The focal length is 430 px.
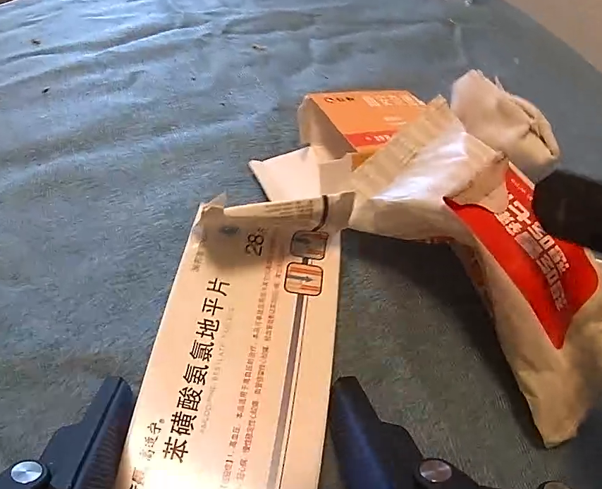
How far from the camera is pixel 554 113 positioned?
269 mm

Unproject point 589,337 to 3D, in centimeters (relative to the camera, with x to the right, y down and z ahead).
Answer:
(9.3, 2.7, 11.2)

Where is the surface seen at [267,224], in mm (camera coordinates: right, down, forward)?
(-10, -6, 135)

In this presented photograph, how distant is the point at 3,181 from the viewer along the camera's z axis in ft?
0.535

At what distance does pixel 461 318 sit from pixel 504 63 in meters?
0.262

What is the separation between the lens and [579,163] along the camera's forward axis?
0.759 feet

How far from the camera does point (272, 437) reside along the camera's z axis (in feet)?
0.329

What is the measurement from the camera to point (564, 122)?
263 millimetres

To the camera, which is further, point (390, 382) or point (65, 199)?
point (65, 199)

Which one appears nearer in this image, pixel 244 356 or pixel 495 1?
pixel 244 356

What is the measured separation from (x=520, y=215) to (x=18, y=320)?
6.70 inches

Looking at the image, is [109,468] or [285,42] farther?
[285,42]

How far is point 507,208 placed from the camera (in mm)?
127

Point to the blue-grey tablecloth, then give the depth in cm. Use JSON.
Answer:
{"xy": [24, 199], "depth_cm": 15.8}

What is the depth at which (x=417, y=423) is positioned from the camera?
4.82 inches

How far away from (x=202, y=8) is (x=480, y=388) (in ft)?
1.042

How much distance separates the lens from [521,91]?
10.95 inches

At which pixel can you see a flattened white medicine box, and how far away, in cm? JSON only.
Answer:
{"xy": [235, 396], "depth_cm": 10.6}

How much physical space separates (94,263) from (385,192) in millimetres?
105
